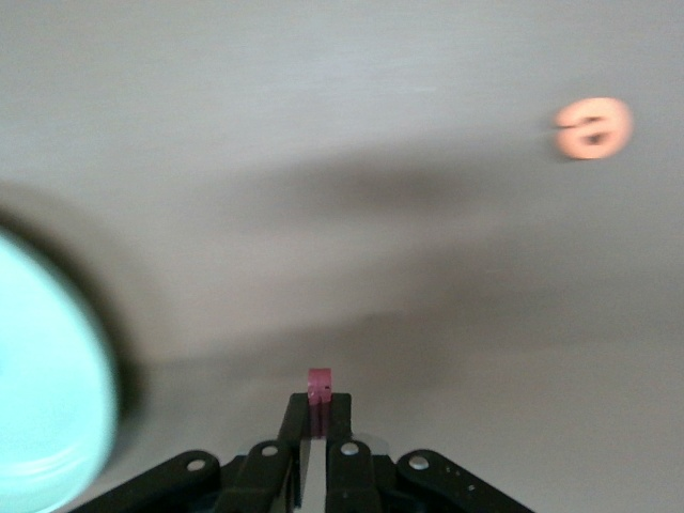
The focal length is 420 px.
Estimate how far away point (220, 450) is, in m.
0.249
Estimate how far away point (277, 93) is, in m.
0.186
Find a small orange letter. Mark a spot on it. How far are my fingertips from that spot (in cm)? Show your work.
Where the fingertips would meet: at (319, 417), depth ≈ 16.4 cm
Small orange letter: at (596, 123), depth ≈ 17.4 cm
Ahead = object depth - fingertip depth = 17.4 - 16.4 = 1.0 cm
Right of the fingertips ≈ 11.7 cm
Down from the fingertips ≈ -12.1 cm
Distance = sqrt(ahead^2 + right^2 + down^2) = sqrt(1.0^2 + 11.7^2 + (-12.1)^2) = 16.9 cm
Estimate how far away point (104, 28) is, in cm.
18.3
